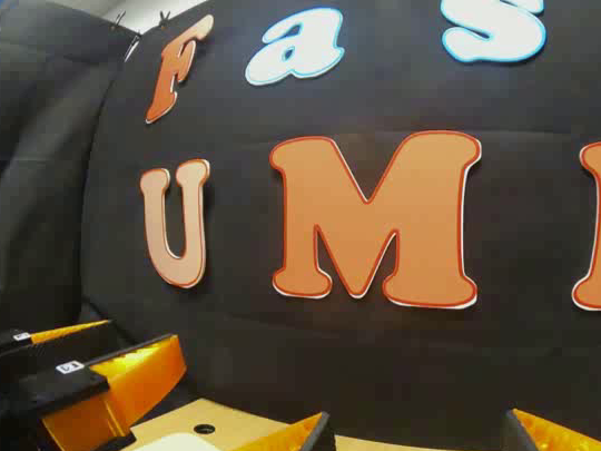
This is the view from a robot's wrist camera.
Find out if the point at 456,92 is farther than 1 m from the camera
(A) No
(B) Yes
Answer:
A
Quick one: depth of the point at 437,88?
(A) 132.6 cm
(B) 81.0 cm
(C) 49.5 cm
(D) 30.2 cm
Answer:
C
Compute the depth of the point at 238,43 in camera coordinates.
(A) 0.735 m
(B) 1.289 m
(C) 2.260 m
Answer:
A
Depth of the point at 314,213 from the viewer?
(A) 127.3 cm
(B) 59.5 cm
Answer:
B
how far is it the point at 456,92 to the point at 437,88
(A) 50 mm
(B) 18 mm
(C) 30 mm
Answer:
C
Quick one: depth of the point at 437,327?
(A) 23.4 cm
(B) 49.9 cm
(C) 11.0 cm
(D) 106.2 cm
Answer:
B
